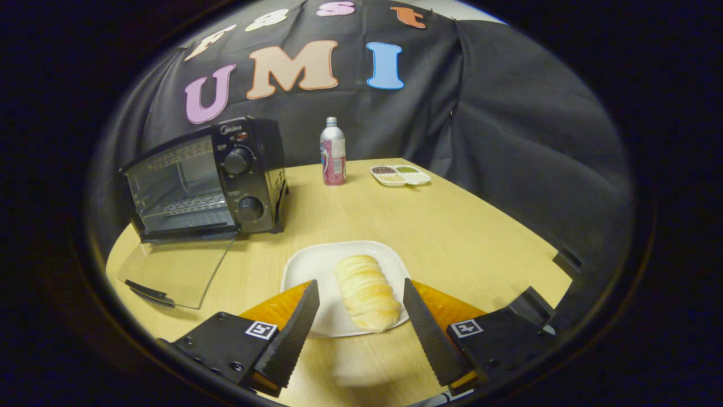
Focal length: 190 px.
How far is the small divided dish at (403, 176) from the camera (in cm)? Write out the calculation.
Actual size ≈ 16.3 cm
Opposite edges: (373, 176), (430, 176)
Apparent size = 430 − 373 = 57 px
Depth = focal length × actual size / apparent size = 190 × 16.3 / 57 = 54.3 cm
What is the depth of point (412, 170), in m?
0.537
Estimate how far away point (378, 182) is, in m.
0.496
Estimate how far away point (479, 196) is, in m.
0.719
